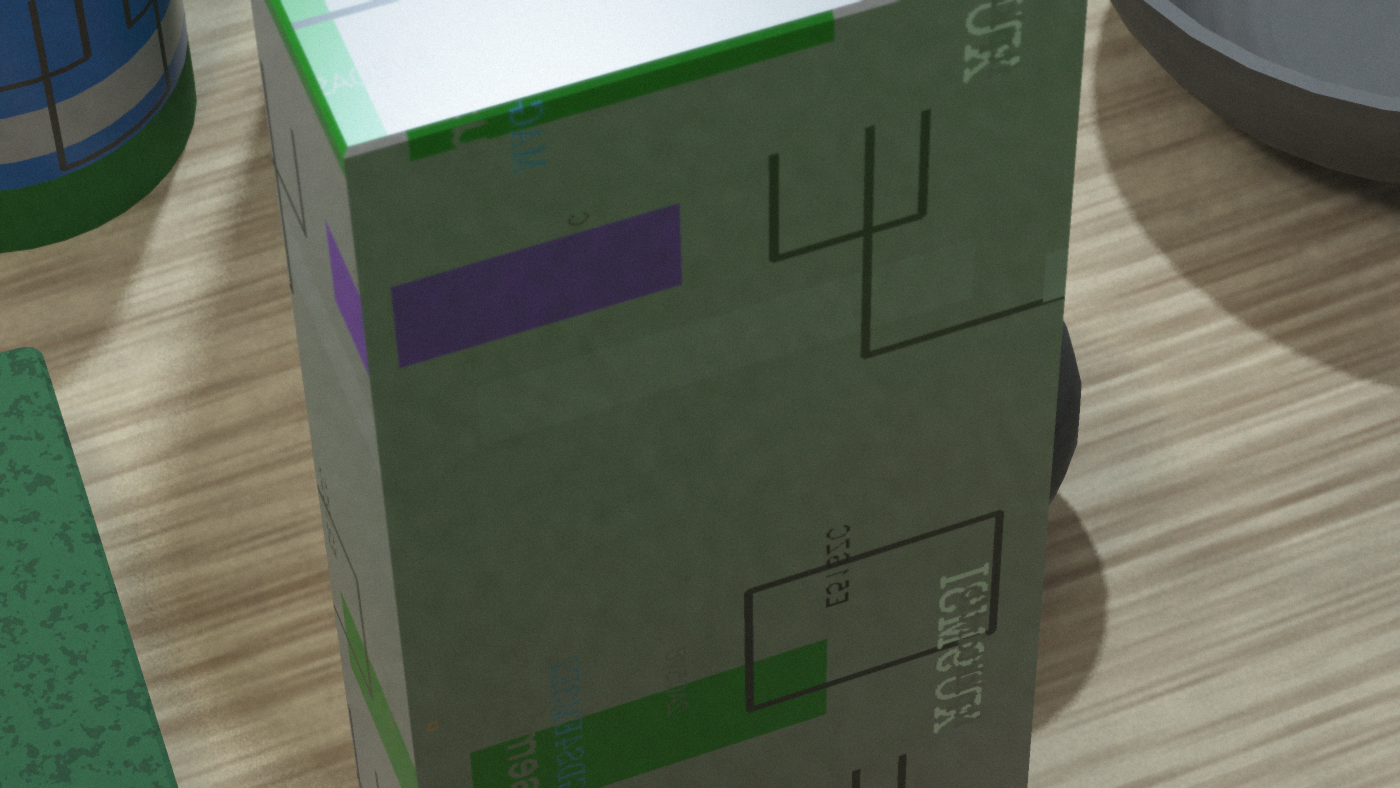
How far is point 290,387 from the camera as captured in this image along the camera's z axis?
0.669 meters

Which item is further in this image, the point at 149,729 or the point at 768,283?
the point at 149,729

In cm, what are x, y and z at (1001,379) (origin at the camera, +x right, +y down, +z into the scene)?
(3.7, -0.2, 50.1)

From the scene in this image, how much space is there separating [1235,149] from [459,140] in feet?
0.952

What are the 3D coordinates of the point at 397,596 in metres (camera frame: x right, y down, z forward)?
(-0.036, 0.024, 0.488)

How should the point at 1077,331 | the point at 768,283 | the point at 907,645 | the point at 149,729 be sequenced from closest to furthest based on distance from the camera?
the point at 768,283 → the point at 907,645 → the point at 149,729 → the point at 1077,331

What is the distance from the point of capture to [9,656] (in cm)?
59.6

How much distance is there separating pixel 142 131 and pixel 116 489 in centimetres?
6.7

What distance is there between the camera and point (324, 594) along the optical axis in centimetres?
64.2

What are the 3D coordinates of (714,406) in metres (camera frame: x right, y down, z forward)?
(0.002, 0.001, 0.484)

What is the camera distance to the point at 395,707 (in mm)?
516

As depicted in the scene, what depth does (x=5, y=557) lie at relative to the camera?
1.995 feet

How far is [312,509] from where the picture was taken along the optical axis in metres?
0.653

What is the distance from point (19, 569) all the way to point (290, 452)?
0.066m

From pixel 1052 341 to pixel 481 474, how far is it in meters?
0.073

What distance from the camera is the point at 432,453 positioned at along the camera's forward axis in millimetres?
471

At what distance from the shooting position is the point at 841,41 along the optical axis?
0.446 meters

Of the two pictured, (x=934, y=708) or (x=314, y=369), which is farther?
(x=934, y=708)

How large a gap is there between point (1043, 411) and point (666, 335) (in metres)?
0.060

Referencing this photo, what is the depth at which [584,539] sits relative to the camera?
0.493 m

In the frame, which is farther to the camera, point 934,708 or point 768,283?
point 934,708

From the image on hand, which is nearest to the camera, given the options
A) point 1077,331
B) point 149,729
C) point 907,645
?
point 907,645

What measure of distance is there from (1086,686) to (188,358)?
15.8 centimetres
